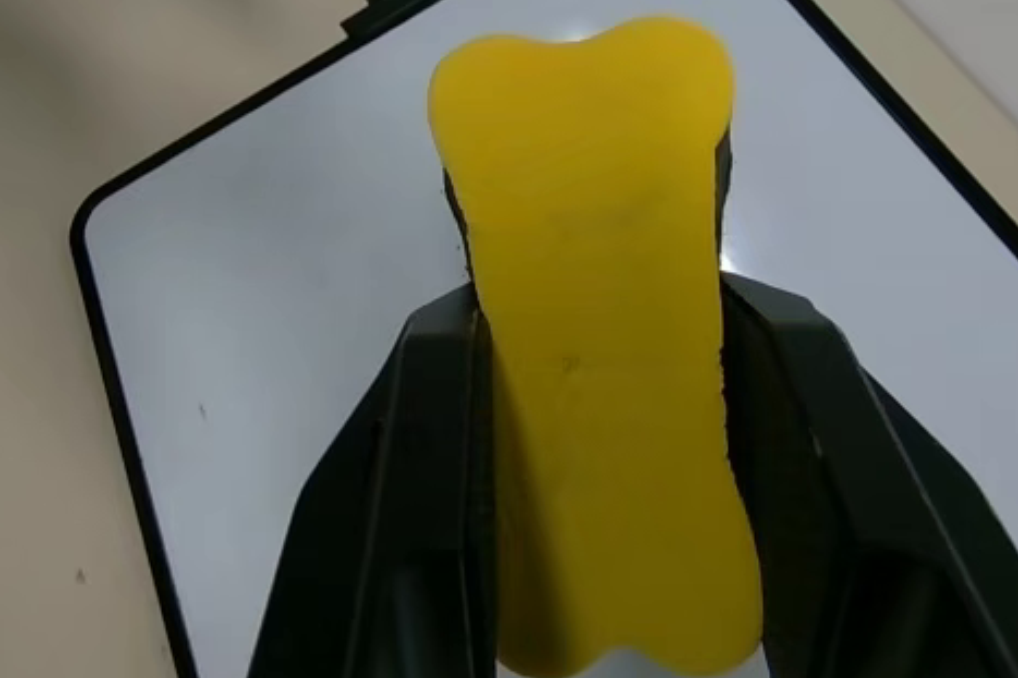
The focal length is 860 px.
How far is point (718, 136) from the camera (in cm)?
9.0
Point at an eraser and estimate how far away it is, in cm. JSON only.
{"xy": [596, 345], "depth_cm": 8.4}
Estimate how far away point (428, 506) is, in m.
0.065
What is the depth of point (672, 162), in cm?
8.7
